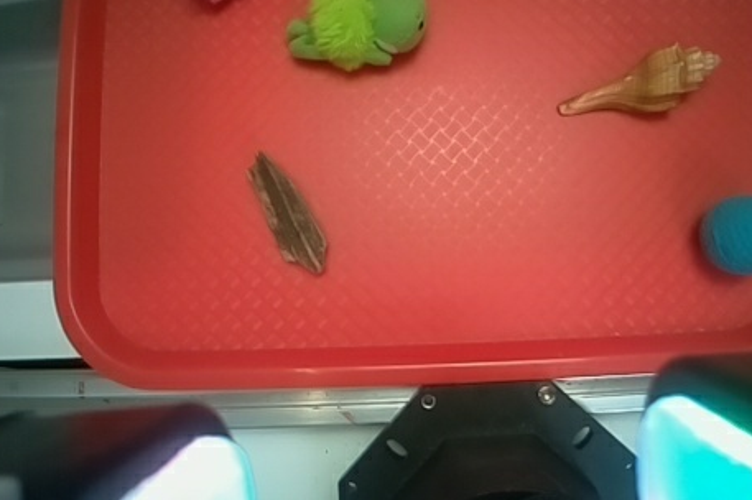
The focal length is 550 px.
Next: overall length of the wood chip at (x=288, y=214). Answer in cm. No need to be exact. It's 7 centimeters long.
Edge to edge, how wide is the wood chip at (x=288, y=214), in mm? Best guess: 24 millimeters.
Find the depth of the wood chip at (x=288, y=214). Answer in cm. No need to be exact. 28 centimeters, roughly.
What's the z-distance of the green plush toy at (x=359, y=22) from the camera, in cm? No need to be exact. Close to 26 centimeters.
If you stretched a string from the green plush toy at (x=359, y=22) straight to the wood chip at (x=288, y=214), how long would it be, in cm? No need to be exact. About 10 centimeters.
